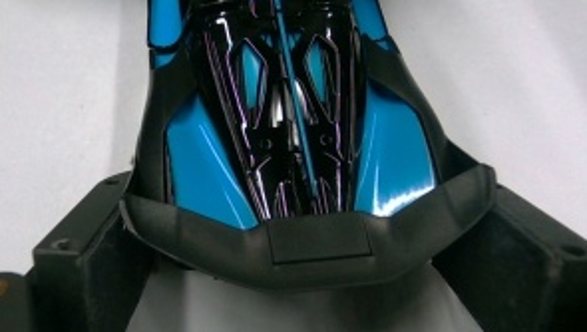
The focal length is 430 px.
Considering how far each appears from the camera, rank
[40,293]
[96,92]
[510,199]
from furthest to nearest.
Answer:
1. [96,92]
2. [510,199]
3. [40,293]

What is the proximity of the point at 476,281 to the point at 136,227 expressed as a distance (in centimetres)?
6.0

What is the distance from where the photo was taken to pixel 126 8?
0.144 m

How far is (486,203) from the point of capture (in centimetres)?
7.5

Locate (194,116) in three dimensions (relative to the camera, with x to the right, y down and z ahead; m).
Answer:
(-0.019, -0.009, 0.080)

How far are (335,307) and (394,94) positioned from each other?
0.165ft

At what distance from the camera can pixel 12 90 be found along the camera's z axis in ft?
0.399

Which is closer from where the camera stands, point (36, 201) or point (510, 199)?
point (510, 199)

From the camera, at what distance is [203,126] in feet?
0.261

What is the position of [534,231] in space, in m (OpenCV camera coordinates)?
(0.037, 0.010, 0.070)

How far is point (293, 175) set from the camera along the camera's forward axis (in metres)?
0.076

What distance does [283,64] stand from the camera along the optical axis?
0.276 feet

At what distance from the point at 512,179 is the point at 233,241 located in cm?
9.2

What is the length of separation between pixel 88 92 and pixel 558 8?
0.166 m

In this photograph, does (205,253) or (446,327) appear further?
(446,327)

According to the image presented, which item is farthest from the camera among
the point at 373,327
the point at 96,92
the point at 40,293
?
the point at 96,92

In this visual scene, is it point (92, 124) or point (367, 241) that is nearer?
point (367, 241)

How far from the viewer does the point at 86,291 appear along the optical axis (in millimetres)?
60

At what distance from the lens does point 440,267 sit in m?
0.104

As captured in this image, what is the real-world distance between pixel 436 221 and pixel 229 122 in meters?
0.039

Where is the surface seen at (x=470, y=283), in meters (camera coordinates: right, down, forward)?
(0.032, 0.022, 0.083)

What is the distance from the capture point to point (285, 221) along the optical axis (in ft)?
0.220
